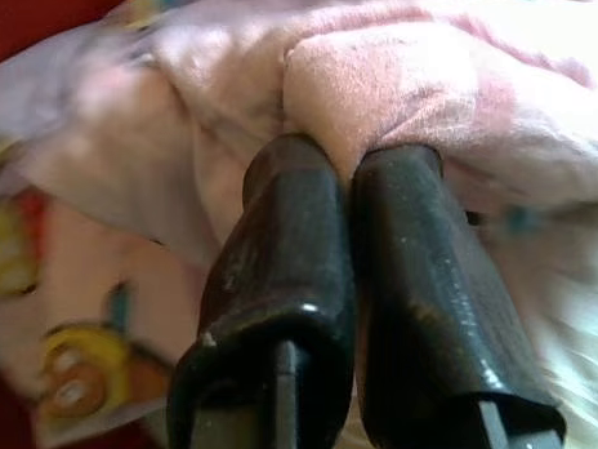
the point at 74,254 z-depth: 0.356m
distance camera to the point at 415,70: 0.084m
the point at 111,5 observed depth: 0.527m
the point at 155,356/the point at 173,8 closer to camera: the point at 155,356
camera depth of the point at 112,387: 0.336m
